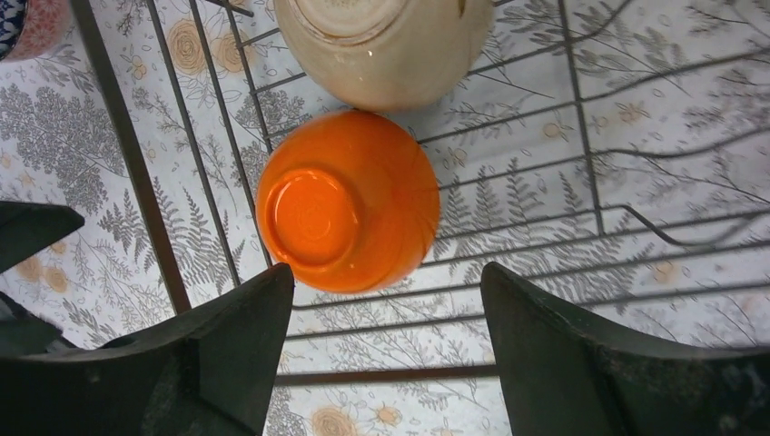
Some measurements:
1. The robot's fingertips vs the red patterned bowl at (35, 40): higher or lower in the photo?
lower
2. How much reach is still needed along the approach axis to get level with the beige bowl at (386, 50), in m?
about 0.085 m
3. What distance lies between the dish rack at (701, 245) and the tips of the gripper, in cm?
about 19.8 cm
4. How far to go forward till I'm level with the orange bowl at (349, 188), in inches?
about 2.2 in
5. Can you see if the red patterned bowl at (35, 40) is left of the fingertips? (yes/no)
yes
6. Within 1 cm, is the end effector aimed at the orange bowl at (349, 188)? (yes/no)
no
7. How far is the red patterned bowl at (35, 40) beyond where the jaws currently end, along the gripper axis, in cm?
about 19.2 cm
